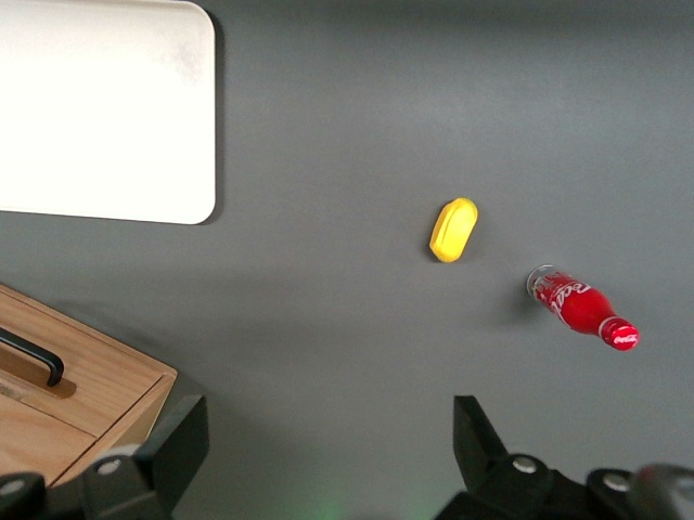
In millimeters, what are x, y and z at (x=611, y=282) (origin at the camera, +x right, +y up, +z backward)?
(351, -30, -562)

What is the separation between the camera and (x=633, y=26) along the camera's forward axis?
493 mm

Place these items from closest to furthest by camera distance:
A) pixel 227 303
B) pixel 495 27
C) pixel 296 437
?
pixel 495 27
pixel 227 303
pixel 296 437

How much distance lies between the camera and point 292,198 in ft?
1.782

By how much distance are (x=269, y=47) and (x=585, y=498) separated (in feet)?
1.764

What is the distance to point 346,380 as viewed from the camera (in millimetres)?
600

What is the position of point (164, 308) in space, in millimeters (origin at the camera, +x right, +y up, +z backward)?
(-261, -67, -580)

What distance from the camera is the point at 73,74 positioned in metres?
0.510

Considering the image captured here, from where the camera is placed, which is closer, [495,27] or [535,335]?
[495,27]

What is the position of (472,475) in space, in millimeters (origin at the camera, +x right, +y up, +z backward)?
(33, -58, -113)

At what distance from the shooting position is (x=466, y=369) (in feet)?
1.946

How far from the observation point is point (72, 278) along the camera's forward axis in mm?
572

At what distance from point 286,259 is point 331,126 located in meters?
0.182

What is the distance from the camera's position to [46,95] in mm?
516

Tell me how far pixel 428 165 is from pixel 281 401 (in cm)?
39.2

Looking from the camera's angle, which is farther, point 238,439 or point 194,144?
point 238,439

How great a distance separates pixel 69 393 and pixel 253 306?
0.232m

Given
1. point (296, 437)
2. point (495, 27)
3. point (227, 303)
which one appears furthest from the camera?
point (296, 437)

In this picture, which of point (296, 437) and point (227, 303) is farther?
point (296, 437)

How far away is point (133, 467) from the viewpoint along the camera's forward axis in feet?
0.318

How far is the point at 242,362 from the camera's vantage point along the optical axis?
596 mm

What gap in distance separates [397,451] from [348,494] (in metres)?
0.108

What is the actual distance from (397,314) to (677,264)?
0.381 metres
